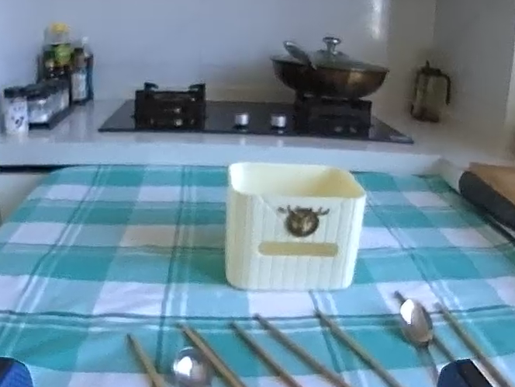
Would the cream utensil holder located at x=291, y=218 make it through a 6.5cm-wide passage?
No

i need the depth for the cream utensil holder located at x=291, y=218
Roughly 54.1cm.

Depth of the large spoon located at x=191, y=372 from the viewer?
That's 41.6cm.

